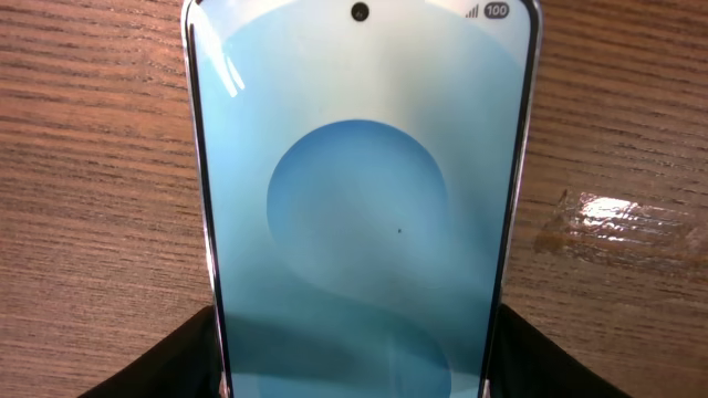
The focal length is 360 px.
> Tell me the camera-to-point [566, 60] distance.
3.2 in
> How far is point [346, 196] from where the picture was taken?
2.9 in
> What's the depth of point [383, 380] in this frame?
3.5 in
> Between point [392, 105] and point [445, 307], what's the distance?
1.8 in
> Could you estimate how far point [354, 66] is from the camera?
2.6 in
